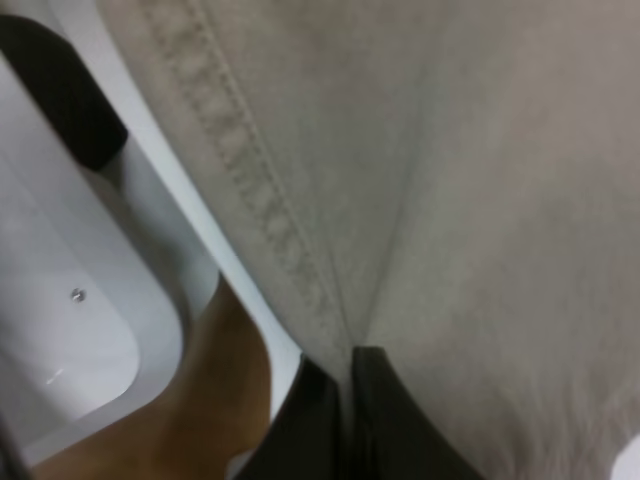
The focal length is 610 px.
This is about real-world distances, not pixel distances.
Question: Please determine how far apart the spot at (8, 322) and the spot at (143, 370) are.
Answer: 9.6 centimetres

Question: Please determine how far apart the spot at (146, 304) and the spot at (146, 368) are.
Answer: 6.3 centimetres

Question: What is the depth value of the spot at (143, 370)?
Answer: 44.4 centimetres

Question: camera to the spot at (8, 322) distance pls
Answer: 39.8 centimetres

